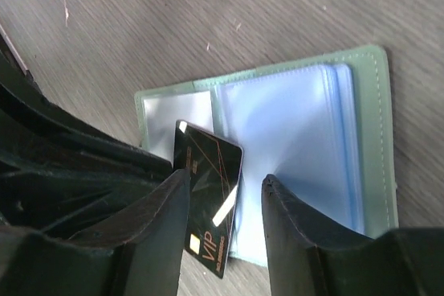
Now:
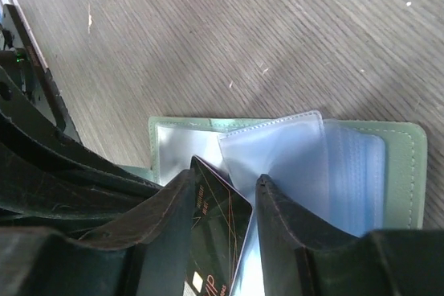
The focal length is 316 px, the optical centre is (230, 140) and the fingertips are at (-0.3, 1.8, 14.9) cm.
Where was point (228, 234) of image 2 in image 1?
[221, 185]
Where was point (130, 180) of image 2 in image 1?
[118, 145]
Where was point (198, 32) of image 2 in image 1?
[173, 3]
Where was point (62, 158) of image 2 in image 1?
[49, 120]
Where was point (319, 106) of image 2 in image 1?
[291, 49]
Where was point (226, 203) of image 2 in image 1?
[215, 154]
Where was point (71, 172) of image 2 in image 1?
[59, 134]
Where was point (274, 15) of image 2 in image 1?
out of view
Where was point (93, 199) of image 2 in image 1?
[83, 161]
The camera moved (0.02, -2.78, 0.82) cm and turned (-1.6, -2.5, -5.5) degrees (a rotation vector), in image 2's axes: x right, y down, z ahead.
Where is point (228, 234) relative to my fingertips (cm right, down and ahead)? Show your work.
In image 1: (221, 185)
Lens distortion: small
Corrected for the turn = (221, 185) rotated by (1.6, 2.5, 5.5) degrees = (231, 176)
Shift in y = 176 - 234 = -58 px
Pixels from centre = 176 - 140 = 36 px
Depth = (focal length * move down - pixels from centre * move ahead) / shift = (316 * (-2.78) - 36 * 0.82) / (-58) = (-878.48 - 29.52) / (-58) = -908 / (-58) = 15.7 cm
Right of the camera = (x - centre x) * depth / focal length = (228 - 230) * 15.7 / 316 = -0.1 cm
Down from the camera = (y - centre y) * depth / focal length = (234 - 140) * 15.7 / 316 = 4.7 cm
From the fingertips = (right, down, depth) - fingertips = (-0.1, 4.7, 15.7) - (-0.3, 1.8, 14.9) = (0.2, 2.9, 0.8) cm
Is that point where the fingertips would close? no
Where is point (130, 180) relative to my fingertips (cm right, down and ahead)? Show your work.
In image 1: (118, 145)
Lens distortion: small
Corrected for the turn = (118, 145) rotated by (1.6, 2.5, 5.5) degrees = (134, 126)
Shift in y = 126 - 180 = -54 px
Pixels from centre = 126 - 140 = -14 px
Depth = (focal length * move down - pixels from centre * move ahead) / shift = (316 * (-2.78) - (-14) * 0.82) / (-54) = (-878.48 - (-11.48)) / (-54) = -867 / (-54) = 16.1 cm
Right of the camera = (x - centre x) * depth / focal length = (130 - 230) * 16.1 / 316 = -5.1 cm
Down from the camera = (y - centre y) * depth / focal length = (180 - 140) * 16.1 / 316 = 2.0 cm
From the fingertips = (right, down, depth) - fingertips = (-5.1, 2.0, 16.1) - (-0.3, 1.8, 14.9) = (-4.8, 0.2, 1.2) cm
Is that point where the fingertips would close? maybe
